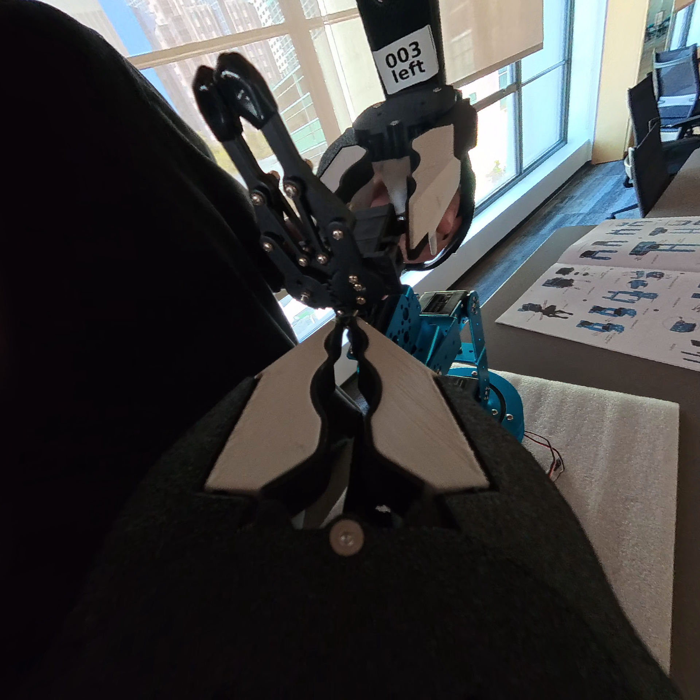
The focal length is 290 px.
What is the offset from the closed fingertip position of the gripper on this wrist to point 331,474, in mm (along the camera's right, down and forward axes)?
(-24, 183, 244)

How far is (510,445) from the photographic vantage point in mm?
73

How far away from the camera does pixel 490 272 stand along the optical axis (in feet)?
8.834

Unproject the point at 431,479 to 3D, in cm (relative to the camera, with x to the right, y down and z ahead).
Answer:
(1.8, 2.9, 6.5)

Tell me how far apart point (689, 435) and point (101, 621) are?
1.472 feet

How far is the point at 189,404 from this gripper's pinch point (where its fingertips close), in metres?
0.166

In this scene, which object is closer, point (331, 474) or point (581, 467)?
point (581, 467)

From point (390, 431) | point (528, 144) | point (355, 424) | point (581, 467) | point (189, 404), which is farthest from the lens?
point (528, 144)

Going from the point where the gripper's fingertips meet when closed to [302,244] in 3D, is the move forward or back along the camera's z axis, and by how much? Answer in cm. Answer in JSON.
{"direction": "back", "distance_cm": 2.3}

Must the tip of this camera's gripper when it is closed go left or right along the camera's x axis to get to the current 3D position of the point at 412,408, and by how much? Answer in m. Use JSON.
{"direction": "right", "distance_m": 0.019}

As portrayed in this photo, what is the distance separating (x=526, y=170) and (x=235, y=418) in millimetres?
4552

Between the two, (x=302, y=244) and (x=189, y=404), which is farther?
(x=189, y=404)

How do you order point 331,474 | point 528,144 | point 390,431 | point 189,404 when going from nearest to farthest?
point 390,431, point 189,404, point 331,474, point 528,144

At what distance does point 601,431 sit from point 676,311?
0.787 feet

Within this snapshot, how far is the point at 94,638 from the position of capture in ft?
0.139

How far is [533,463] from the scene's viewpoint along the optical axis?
68 mm

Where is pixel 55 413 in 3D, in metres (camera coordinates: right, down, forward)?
(-0.174, 0.038, 0.174)

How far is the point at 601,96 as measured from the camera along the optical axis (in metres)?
3.427

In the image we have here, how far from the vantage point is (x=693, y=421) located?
298 mm

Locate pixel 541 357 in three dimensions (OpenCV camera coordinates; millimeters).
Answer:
(279, 10, 428)

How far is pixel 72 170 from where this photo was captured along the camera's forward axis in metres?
0.195

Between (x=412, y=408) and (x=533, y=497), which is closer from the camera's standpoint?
(x=533, y=497)

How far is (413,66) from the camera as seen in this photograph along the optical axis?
0.201 meters

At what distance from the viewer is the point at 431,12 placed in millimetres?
175

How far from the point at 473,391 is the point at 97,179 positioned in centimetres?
34.2

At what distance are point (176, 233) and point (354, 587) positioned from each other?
27.7cm

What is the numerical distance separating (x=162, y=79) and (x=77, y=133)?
1.769 m
